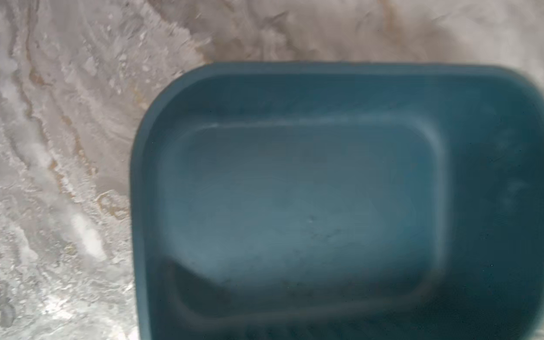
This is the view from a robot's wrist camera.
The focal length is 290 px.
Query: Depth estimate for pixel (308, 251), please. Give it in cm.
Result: 22.2
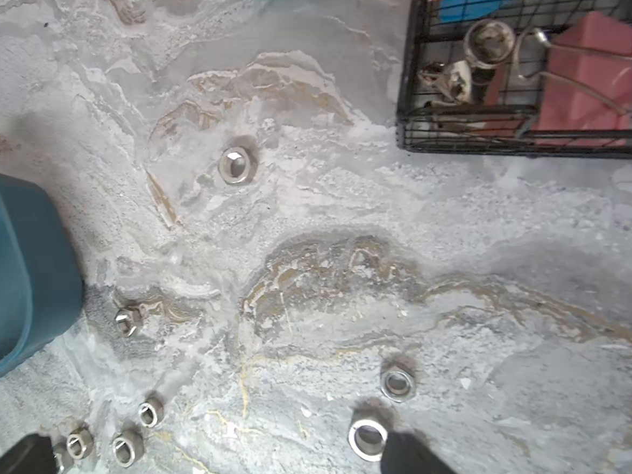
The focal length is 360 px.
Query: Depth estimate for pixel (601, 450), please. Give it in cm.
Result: 22.4
